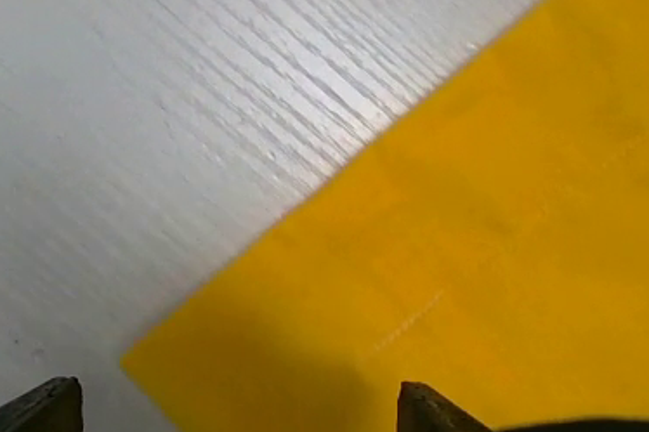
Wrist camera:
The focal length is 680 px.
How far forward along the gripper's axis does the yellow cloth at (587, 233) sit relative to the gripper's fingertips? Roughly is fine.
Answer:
5 centimeters.
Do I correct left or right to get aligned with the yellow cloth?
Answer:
Right.
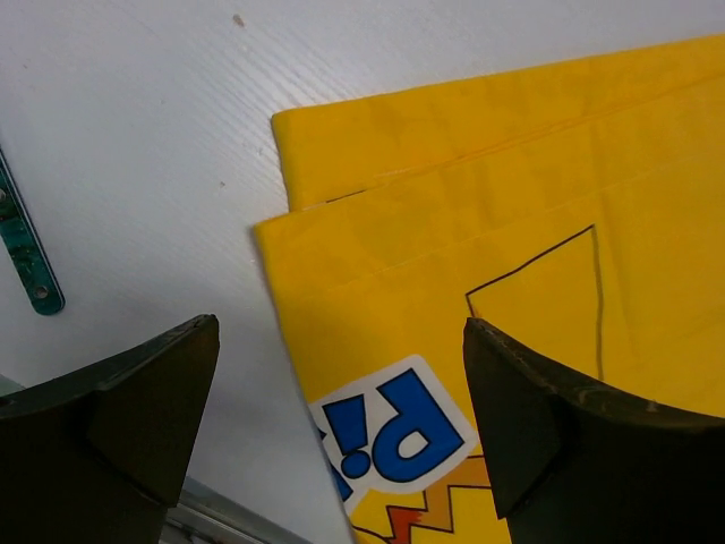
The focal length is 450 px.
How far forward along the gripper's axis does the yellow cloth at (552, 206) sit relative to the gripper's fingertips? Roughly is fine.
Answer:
12 centimeters.
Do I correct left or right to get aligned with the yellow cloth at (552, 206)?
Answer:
Right.
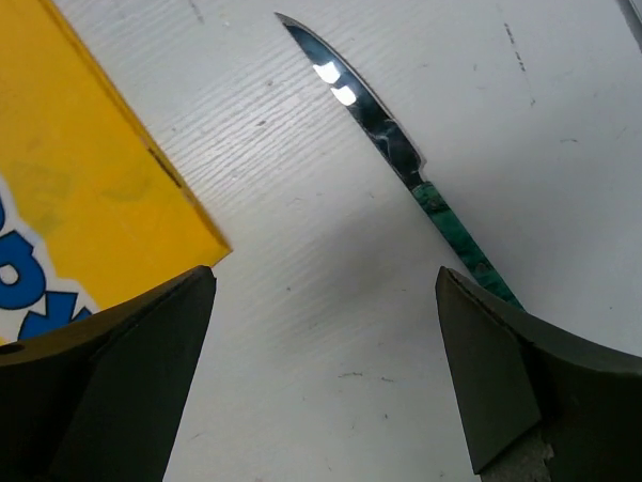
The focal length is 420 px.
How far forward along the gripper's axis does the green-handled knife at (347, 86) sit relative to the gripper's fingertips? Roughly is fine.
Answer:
13 centimeters.
